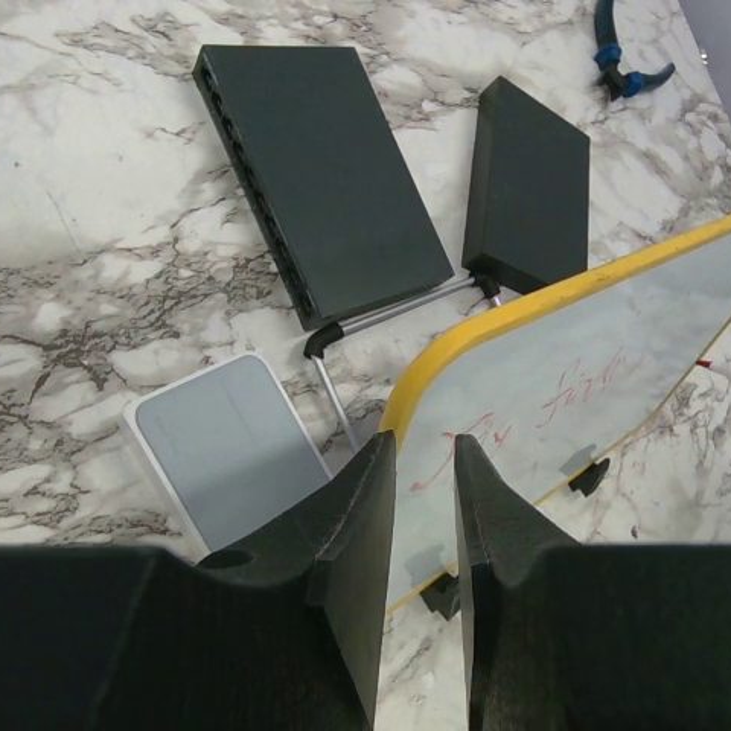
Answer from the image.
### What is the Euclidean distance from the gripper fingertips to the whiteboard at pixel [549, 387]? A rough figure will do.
Measured at the fingertips, my distance to the whiteboard at pixel [549, 387] is 0.08 m.

